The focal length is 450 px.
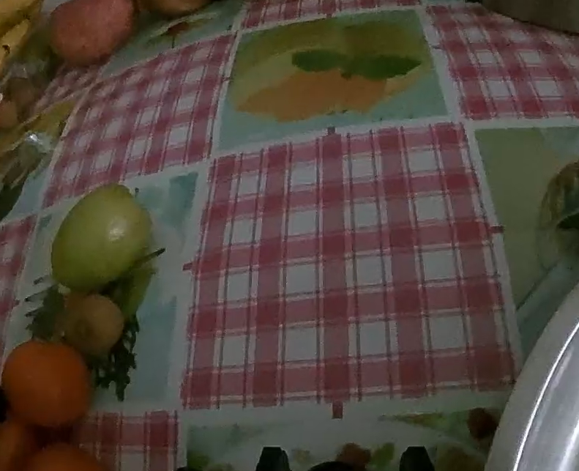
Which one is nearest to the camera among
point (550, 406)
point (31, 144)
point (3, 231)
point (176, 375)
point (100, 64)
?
point (550, 406)

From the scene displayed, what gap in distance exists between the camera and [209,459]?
14.4cm

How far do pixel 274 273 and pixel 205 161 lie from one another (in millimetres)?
81

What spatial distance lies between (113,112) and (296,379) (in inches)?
8.92

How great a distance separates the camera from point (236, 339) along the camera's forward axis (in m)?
0.167

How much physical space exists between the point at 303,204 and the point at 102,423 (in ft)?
0.411

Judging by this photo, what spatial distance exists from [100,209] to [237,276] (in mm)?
67

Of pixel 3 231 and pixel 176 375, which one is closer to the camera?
pixel 176 375

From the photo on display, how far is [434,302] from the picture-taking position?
152 mm

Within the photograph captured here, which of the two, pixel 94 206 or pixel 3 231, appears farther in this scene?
pixel 3 231

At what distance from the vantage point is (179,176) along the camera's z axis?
0.225 meters

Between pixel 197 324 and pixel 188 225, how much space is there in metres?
0.051

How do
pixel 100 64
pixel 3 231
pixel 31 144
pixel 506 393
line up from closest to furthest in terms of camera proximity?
pixel 506 393 < pixel 3 231 < pixel 31 144 < pixel 100 64

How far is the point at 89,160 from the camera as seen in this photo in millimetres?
262

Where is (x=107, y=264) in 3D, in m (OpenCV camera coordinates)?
(-0.078, 0.009, 0.182)

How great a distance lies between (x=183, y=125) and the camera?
247 millimetres

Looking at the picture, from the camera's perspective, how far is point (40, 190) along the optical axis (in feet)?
0.875

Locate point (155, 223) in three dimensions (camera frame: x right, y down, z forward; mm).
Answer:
(-65, -8, 213)

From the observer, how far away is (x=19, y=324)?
21.2 centimetres

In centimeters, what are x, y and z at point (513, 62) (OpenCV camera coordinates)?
(11.5, -10.1, 21.1)

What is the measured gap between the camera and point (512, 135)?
0.603ft

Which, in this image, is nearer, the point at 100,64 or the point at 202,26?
the point at 202,26

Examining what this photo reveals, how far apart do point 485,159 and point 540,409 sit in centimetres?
11.6
